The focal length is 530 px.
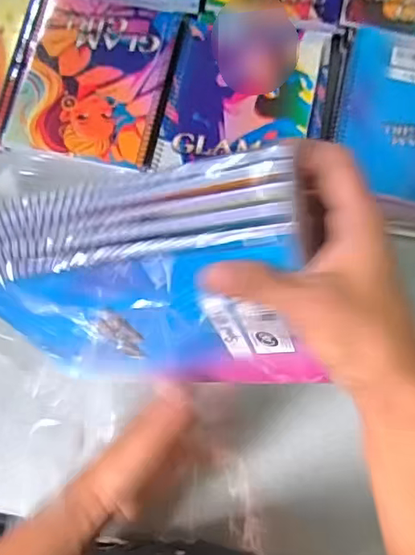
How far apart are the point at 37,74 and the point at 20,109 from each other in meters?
0.046

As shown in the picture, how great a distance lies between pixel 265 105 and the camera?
0.606 metres

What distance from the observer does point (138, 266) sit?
0.904ft

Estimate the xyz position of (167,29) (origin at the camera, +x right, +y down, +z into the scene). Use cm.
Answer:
(-4.9, -26.1, 62.7)

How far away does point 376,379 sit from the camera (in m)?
0.249

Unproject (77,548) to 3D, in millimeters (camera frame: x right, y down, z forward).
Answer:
(-93, 193, 342)

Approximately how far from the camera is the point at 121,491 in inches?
14.13

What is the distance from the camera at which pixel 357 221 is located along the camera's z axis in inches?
10.50

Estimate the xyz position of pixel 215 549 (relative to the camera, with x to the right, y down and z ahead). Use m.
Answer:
(0.006, 0.193, 0.349)

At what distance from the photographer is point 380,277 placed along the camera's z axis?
0.844 ft

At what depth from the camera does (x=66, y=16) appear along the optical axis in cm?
62.4

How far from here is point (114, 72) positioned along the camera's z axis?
605 mm

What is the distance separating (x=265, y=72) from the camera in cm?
61.7
